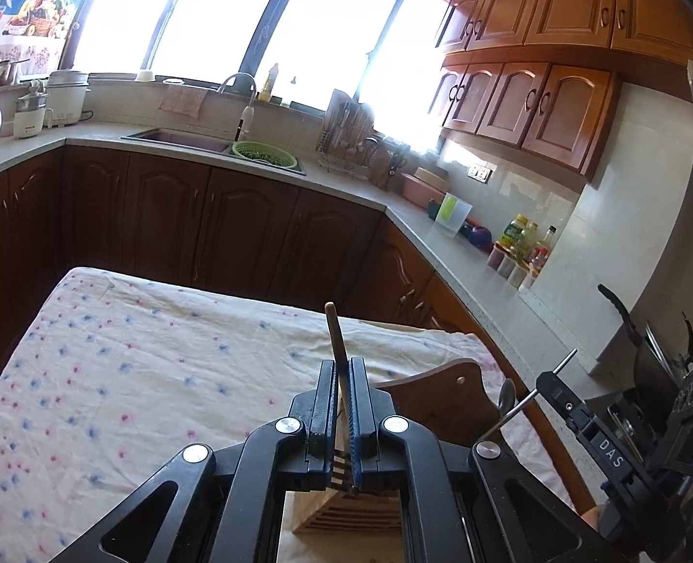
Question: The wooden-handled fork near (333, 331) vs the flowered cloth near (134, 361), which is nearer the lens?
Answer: the wooden-handled fork

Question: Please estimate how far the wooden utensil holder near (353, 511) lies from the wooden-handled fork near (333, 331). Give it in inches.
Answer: approximately 5.0in

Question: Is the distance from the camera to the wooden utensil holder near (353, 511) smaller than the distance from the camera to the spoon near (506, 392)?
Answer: yep

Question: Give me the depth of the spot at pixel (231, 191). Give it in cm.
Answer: approximately 104.1cm

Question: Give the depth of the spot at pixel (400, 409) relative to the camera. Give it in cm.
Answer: approximately 18.8cm

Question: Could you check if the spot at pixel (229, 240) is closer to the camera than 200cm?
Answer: yep

